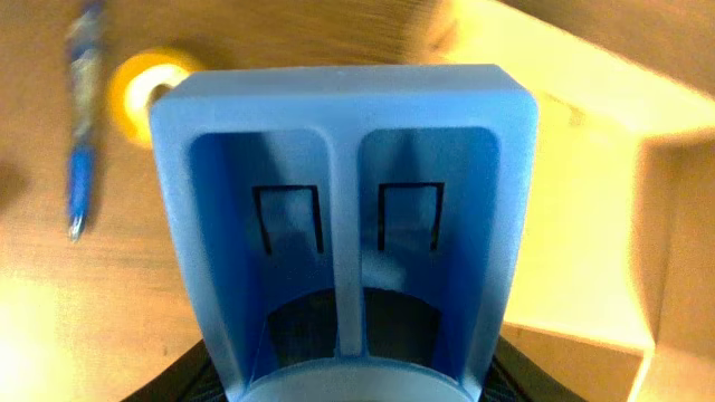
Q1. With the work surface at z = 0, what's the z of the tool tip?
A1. approximately 0.173 m

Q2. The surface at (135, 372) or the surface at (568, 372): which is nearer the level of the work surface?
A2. the surface at (135, 372)

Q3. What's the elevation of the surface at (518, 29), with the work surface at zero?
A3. approximately 0.098 m

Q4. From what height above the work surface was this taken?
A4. approximately 0.259 m

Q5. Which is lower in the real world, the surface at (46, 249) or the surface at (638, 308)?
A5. the surface at (46, 249)

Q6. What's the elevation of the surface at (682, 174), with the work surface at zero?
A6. approximately 0.076 m

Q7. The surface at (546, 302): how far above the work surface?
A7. approximately 0.094 m

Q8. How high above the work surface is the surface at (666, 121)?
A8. approximately 0.087 m

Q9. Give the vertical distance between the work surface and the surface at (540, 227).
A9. approximately 0.085 m

